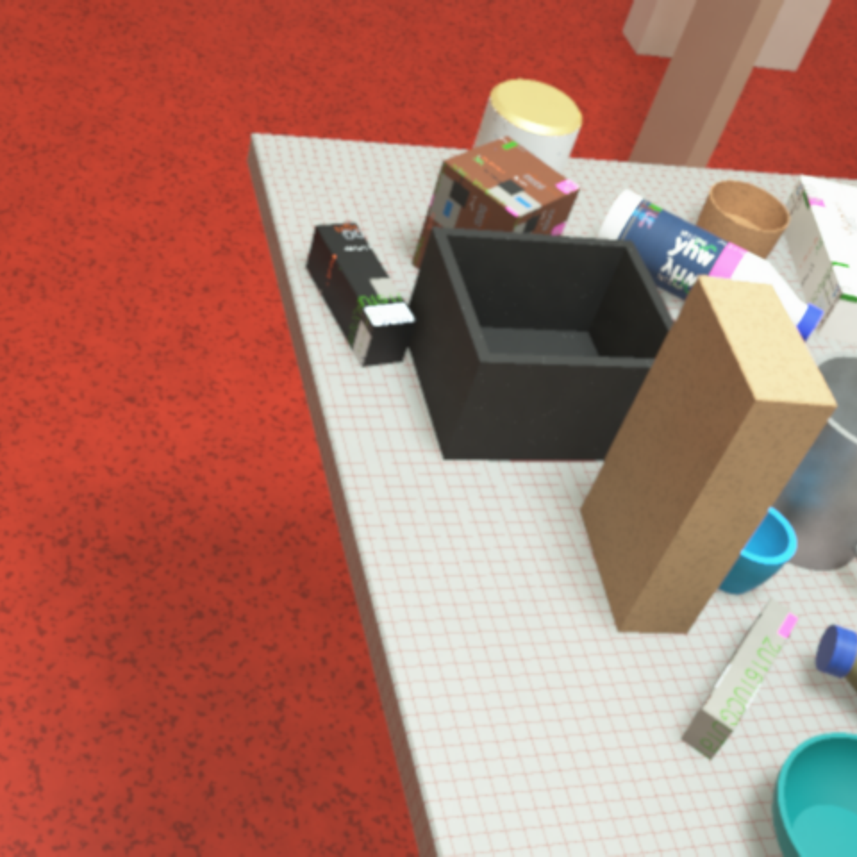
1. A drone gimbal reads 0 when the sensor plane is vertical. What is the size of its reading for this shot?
43°
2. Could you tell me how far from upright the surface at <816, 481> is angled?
1°
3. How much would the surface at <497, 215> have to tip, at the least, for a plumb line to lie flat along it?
1°
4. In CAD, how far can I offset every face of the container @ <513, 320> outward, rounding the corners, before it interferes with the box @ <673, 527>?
4.5 centimetres
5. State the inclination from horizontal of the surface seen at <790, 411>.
89°
